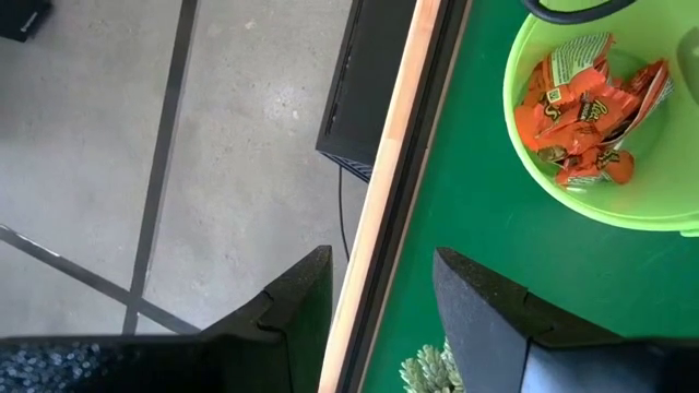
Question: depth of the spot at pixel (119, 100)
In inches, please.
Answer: 59.8

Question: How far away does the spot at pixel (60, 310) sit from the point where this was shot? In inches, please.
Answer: 68.8

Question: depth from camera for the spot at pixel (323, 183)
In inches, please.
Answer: 49.4

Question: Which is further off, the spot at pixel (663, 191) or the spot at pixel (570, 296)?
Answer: spot at pixel (570, 296)

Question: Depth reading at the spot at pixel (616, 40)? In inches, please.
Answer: 9.6

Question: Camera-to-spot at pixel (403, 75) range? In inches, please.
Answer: 12.6

